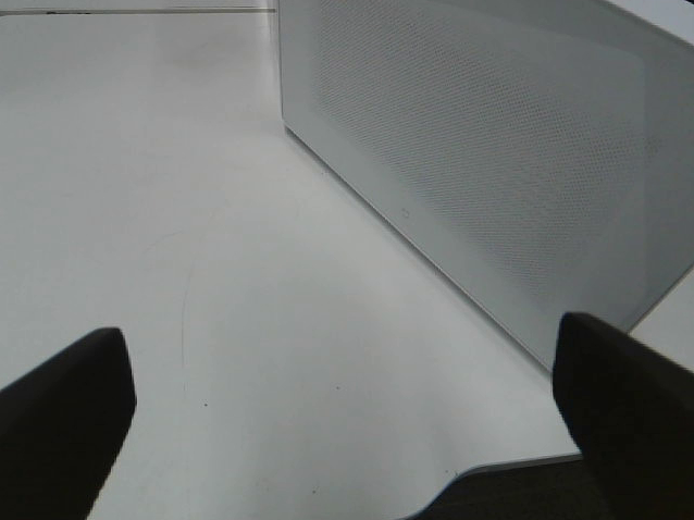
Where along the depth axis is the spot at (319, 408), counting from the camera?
That's 37.8 cm.

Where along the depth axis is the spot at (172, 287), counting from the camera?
That's 43.0 cm.

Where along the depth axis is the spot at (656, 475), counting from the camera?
That's 9.0 cm.

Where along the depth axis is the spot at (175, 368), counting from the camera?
That's 38.9 cm.

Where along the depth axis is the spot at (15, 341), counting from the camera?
That's 39.6 cm.

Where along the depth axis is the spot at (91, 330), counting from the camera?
That's 40.4 cm.

